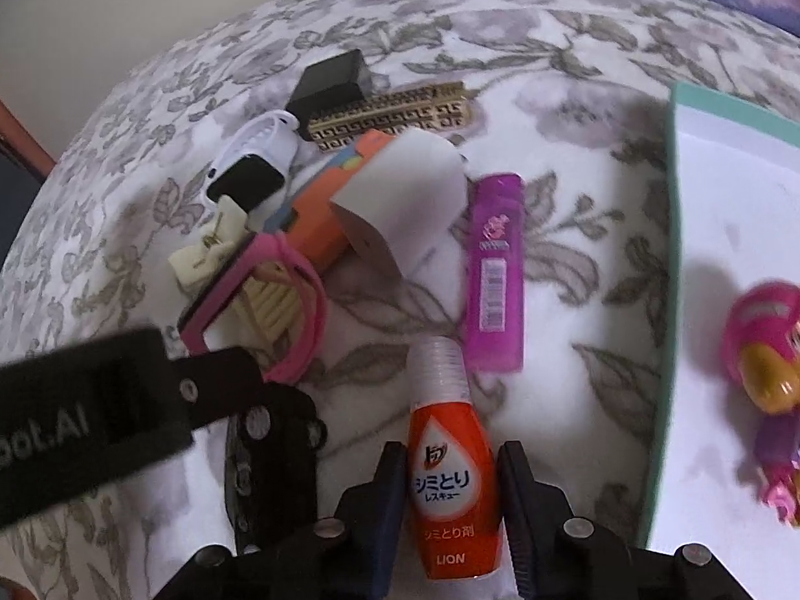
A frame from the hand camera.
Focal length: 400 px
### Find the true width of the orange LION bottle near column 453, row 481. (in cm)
2 cm

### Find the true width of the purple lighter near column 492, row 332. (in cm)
2 cm

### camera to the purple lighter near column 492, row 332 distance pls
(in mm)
125 mm

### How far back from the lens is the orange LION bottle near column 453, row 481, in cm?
10 cm

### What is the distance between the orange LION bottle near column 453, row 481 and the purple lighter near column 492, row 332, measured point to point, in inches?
2 in

